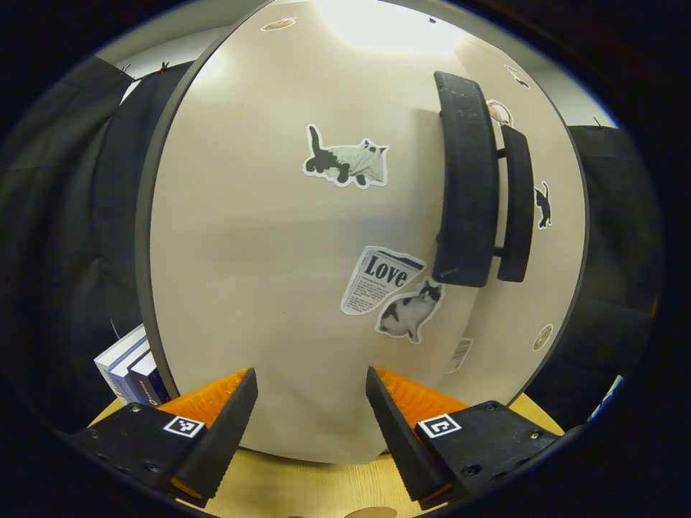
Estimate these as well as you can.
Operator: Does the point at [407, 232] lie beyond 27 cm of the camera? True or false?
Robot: False.
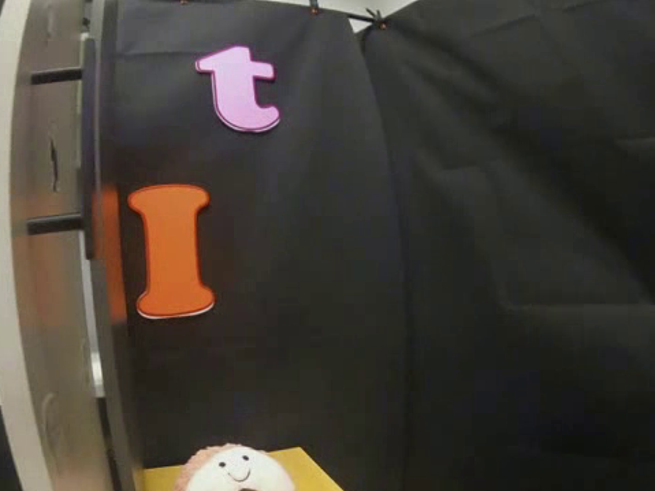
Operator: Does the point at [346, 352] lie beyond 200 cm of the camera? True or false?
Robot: False.
